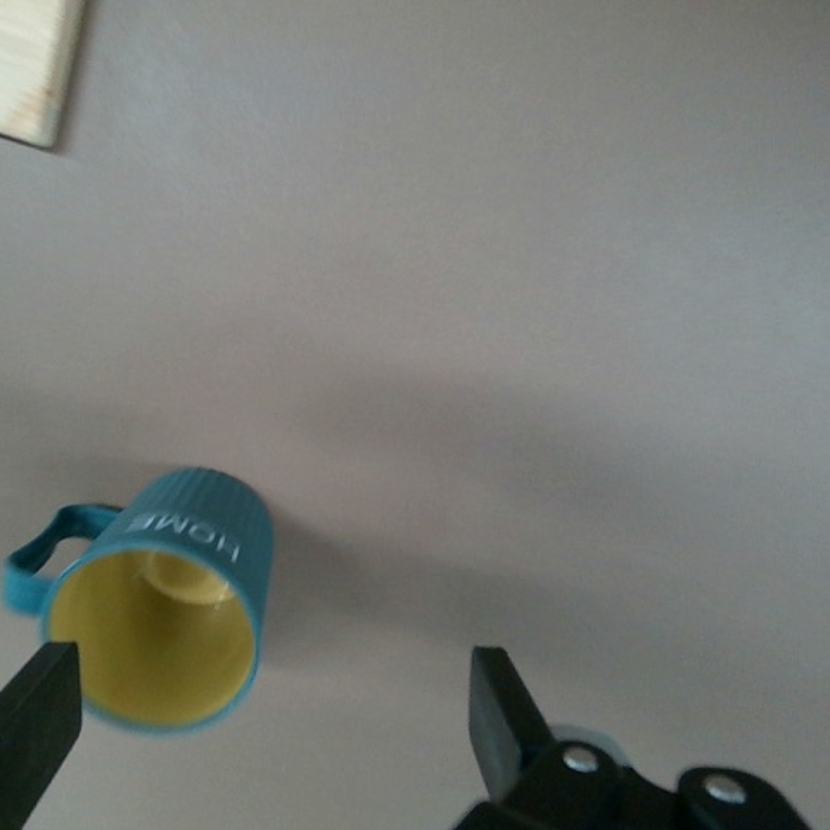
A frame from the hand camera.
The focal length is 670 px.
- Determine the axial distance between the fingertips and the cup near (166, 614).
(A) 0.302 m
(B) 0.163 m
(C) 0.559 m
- B
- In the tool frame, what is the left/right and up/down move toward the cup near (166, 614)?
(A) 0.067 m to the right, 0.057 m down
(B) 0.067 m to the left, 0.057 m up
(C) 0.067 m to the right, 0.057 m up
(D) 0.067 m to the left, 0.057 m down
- D
